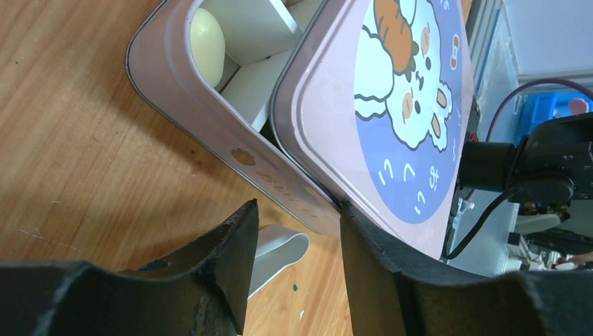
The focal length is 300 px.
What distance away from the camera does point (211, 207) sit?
0.541 feet

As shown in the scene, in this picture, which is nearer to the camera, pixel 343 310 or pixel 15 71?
pixel 15 71

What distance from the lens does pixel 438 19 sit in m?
0.20

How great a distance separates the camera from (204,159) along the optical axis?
15.9 cm

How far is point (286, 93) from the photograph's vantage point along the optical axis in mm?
117

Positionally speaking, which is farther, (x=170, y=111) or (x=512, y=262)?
(x=512, y=262)

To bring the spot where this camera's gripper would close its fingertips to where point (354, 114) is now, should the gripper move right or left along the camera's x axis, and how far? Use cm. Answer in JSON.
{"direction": "right", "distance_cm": 2.6}

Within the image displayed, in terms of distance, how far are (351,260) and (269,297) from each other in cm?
11.0

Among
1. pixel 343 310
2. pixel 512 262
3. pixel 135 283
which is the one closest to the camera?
pixel 135 283

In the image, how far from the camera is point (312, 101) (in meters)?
0.12

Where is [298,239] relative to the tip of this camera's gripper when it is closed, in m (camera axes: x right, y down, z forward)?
(-0.001, 0.027, 0.047)

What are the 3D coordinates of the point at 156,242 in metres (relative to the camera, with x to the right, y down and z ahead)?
(-0.070, 0.035, 0.146)

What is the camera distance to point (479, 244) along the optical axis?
55.6 cm

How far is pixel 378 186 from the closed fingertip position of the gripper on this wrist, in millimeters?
44

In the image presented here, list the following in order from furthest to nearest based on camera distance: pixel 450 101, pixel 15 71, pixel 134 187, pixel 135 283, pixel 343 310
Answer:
pixel 343 310, pixel 450 101, pixel 134 187, pixel 15 71, pixel 135 283

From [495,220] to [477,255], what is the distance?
0.12 metres

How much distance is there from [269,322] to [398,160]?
0.450 feet

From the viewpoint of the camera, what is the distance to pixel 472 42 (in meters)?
0.42

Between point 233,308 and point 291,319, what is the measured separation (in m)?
0.15

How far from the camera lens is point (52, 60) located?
11.1 cm

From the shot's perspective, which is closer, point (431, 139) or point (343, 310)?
point (431, 139)

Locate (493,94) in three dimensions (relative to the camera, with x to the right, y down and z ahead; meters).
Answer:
(0.325, -0.130, 0.509)

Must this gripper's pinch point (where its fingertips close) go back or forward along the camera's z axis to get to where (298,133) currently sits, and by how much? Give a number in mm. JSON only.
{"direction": "back", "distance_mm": 31}

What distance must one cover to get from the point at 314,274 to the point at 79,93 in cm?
18.7

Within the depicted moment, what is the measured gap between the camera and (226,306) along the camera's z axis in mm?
80

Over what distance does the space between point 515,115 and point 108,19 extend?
2.460 ft

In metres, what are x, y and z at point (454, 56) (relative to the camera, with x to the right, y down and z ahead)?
(0.115, -0.087, 0.227)
